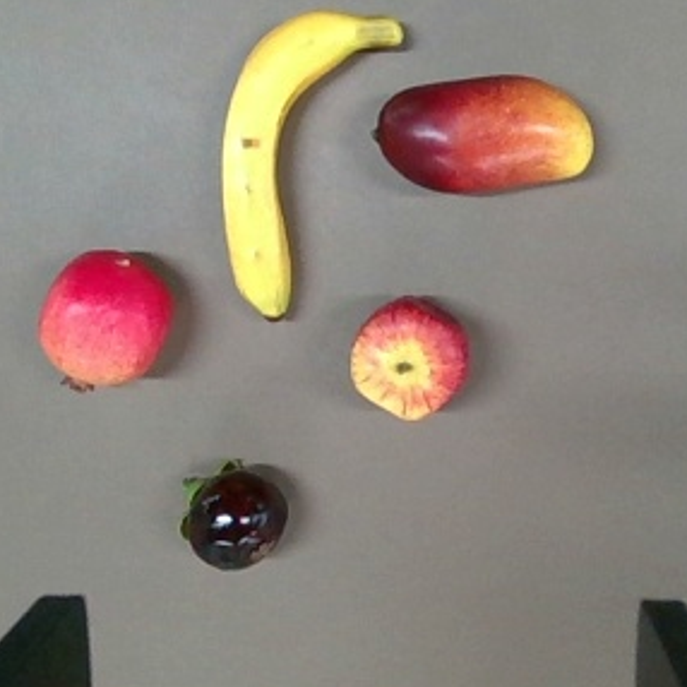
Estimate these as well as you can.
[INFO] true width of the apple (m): 0.067
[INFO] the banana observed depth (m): 0.543
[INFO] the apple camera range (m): 0.522
